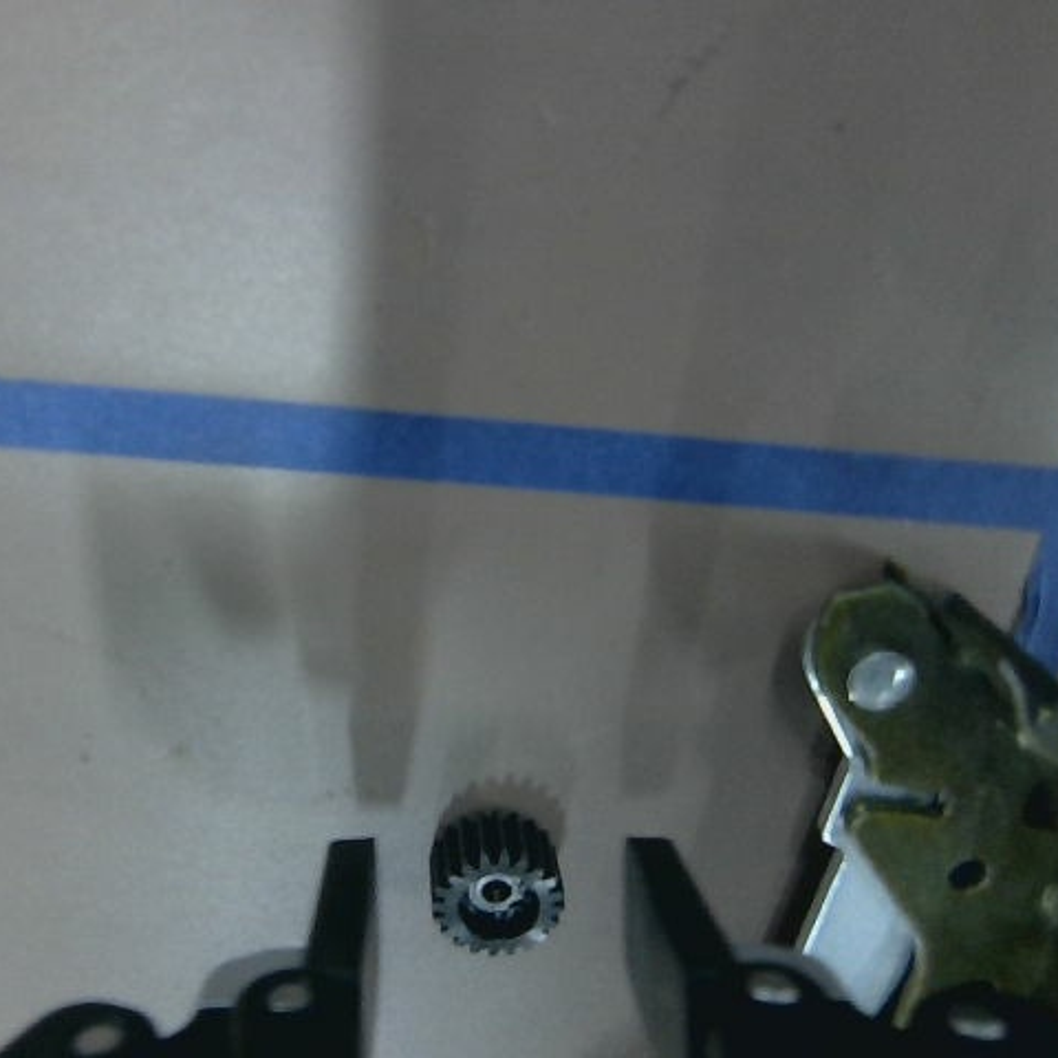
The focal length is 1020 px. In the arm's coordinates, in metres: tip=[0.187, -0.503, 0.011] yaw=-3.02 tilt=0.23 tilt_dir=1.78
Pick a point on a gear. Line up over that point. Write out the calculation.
Gear: at (501, 895)
Where the gripper would land: (496, 878)
Gap right in the image ≈ 0.001 m
Gap up in the image ≈ -0.005 m
Image right, in the arm's axes = (cos(yaw), sin(yaw)) = (cos(-3.02), sin(-3.02)) = (-0.993, -0.121)
Image up, in the arm's axes = (-sin(yaw), cos(yaw)) = (0.121, -0.993)
Move = gap right × image right + gap up × image up = 0.001 × (-0.993, -0.121) + (-0.005) × (0.121, -0.993) = (-0.002, 0.005) m
New position = tip + move = (0.187, -0.503) + (-0.002, 0.005) = (0.185, -0.498) m
Length of the move = √((-0.002)² + 0.005²) = 0.005 m
Lined up before moving (within 0.02 m)? 0.005 < 0.02, so yes
